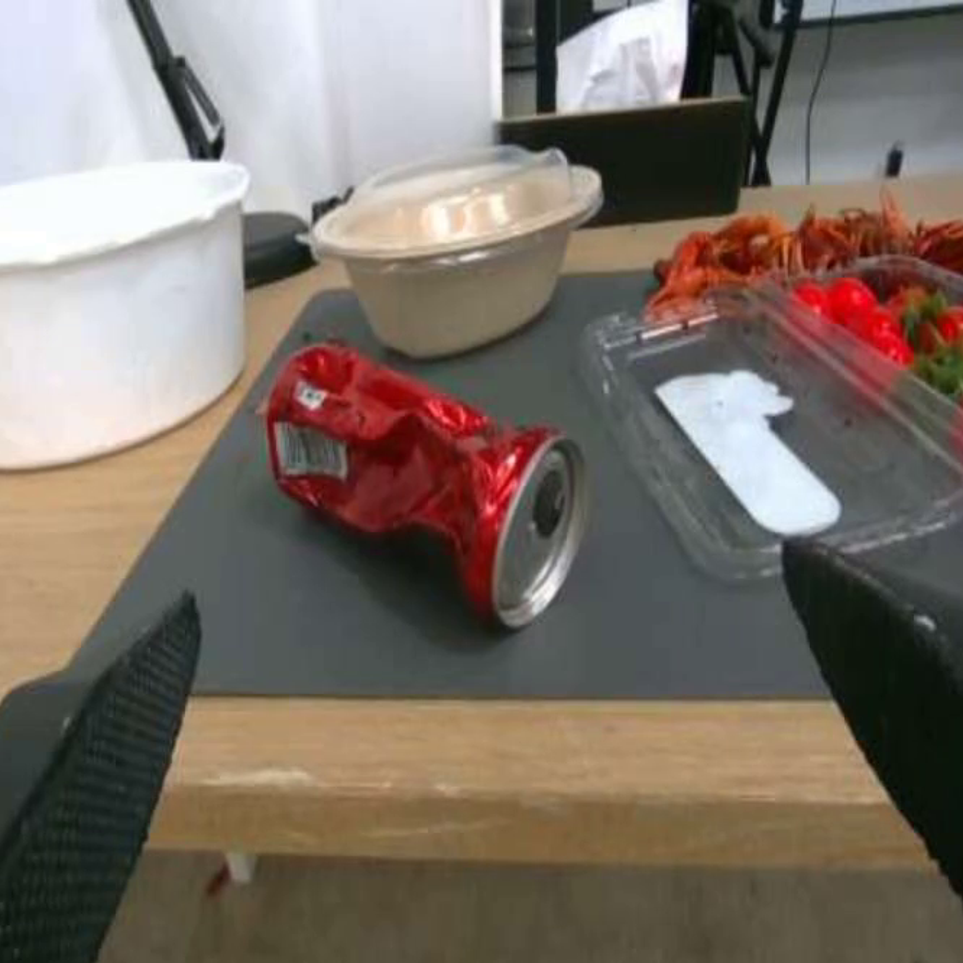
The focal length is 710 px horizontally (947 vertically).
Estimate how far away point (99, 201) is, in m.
0.504
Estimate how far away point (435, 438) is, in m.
0.241
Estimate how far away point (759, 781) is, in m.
0.185
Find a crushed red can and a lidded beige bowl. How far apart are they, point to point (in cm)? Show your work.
Crushed red can: pixel (414, 470), depth ≈ 25.3 cm
Lidded beige bowl: pixel (457, 268), depth ≈ 39.2 cm
Difference in the image plane ≈ 9.5 cm
Depth difference = 39.2 - 25.3 = 13.9 cm
Distance = √(difference in the image plane² + depth difference²) = √(9.5² + 13.9²) = 16.8 cm
